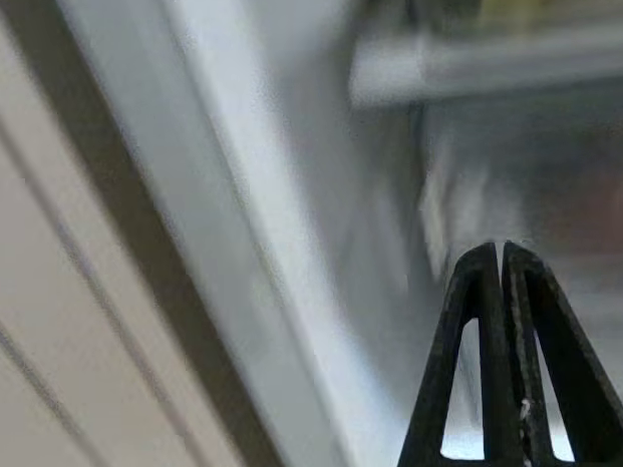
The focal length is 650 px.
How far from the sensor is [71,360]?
0.241 metres

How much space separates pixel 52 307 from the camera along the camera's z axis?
0.759 feet

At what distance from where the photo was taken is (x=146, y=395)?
0.255 metres

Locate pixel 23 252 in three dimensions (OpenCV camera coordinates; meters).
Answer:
(-0.085, 0.006, 0.222)

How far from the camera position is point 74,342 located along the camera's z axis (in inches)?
9.40

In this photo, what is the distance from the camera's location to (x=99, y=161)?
214mm

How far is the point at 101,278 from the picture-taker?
23.0 centimetres

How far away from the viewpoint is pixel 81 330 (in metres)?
0.237

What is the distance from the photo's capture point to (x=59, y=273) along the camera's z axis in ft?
0.744

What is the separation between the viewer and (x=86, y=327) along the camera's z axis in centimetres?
23.7
